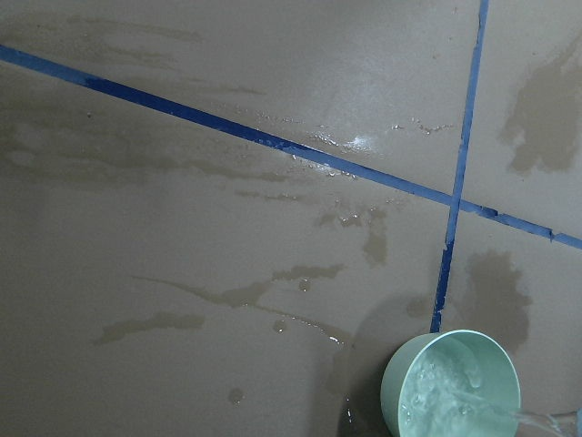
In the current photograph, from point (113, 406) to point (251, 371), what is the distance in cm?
9.8

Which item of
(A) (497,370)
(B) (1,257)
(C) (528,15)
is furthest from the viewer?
(C) (528,15)

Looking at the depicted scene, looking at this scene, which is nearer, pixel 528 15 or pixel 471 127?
pixel 471 127

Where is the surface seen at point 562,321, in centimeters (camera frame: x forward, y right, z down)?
(43.3, 27.8, 10.4)

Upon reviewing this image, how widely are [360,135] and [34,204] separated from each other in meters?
0.255

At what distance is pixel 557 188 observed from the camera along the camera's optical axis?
1.455ft

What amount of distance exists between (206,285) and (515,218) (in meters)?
0.308

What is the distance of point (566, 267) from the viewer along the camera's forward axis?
0.440 metres

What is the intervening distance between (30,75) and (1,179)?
0.073 m

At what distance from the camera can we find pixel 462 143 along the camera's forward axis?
0.404 metres

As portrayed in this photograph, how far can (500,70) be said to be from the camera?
0.427m

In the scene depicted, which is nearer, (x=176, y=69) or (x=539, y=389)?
(x=176, y=69)

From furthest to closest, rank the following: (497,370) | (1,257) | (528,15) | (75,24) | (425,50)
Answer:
(528,15)
(425,50)
(497,370)
(75,24)
(1,257)

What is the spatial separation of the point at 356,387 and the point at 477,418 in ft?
0.382

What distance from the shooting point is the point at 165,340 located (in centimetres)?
30.2

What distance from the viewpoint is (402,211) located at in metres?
0.377

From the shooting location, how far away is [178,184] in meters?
0.312

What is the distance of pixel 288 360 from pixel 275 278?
6.6 centimetres

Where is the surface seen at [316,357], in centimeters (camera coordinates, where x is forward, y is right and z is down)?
(34.0, 2.0, 11.0)

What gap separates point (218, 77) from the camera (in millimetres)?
328

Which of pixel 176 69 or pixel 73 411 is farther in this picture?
pixel 176 69

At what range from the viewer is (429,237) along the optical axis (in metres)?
0.385

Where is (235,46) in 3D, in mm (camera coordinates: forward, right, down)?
(334, -44, -137)
